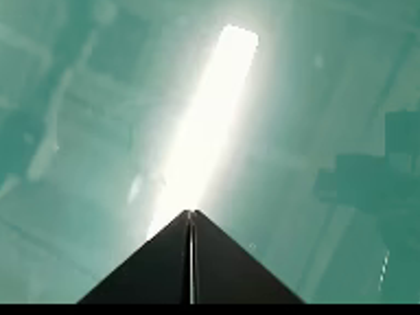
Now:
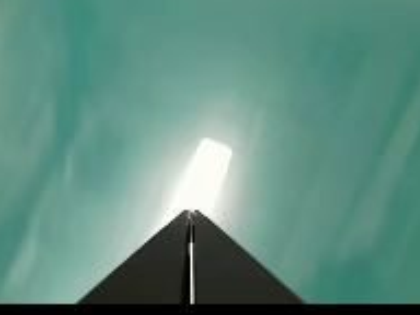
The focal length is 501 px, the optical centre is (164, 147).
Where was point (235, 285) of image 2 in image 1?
on the gripper
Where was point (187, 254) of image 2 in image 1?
on the gripper
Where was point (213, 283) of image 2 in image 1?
on the gripper
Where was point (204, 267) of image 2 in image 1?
on the gripper
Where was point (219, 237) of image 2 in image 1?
on the gripper
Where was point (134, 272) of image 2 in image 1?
on the gripper
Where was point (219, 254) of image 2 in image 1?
on the gripper
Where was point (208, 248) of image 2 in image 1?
on the gripper
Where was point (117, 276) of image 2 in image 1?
on the gripper
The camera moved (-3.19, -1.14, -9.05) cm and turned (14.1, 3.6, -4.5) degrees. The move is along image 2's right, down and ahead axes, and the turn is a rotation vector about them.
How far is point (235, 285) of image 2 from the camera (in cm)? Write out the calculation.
Match in image 1: it moves with the camera, so can't triangulate
Depth: about 11.1 cm
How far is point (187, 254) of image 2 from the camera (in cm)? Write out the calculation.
Match in image 1: it moves with the camera, so can't triangulate
Depth: about 14.1 cm
